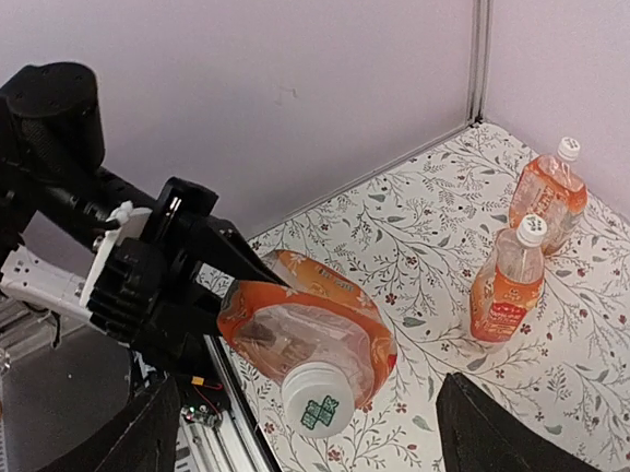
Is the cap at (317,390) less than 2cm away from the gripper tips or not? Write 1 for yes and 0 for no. 0
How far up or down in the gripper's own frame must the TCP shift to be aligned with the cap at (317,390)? down by 3.7cm
